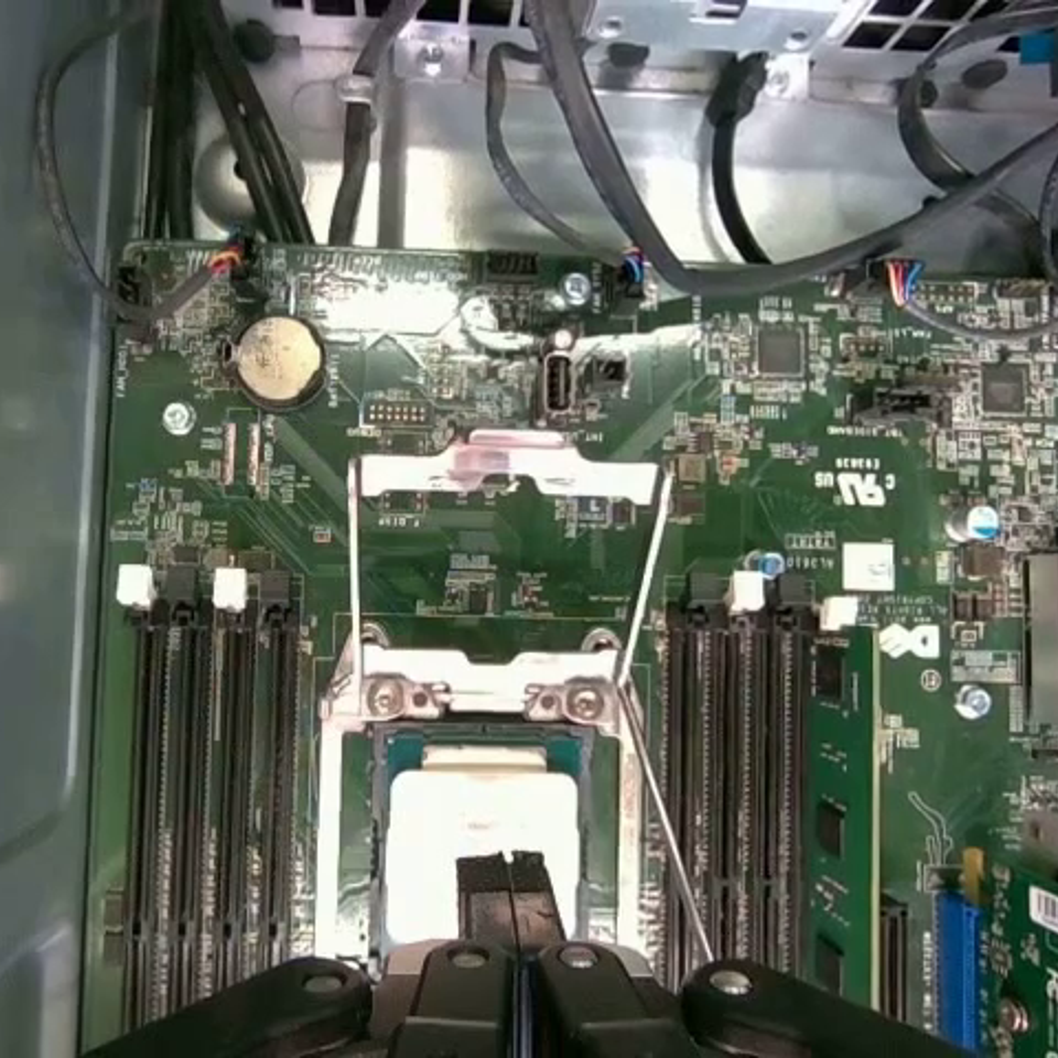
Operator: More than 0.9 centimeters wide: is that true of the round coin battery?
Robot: Yes
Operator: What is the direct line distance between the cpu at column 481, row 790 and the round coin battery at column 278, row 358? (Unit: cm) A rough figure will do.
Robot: Around 11 centimeters
